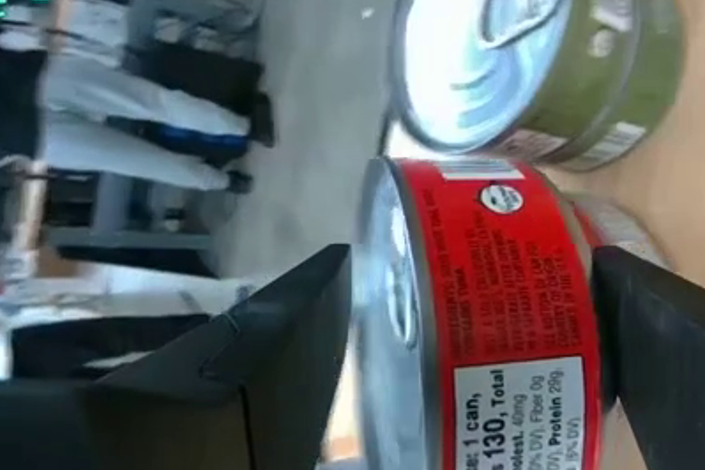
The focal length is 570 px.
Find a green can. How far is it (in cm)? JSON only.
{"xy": [538, 25], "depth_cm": 15.9}
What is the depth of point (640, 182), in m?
0.197
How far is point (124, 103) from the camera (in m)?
2.255
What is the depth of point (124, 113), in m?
2.285
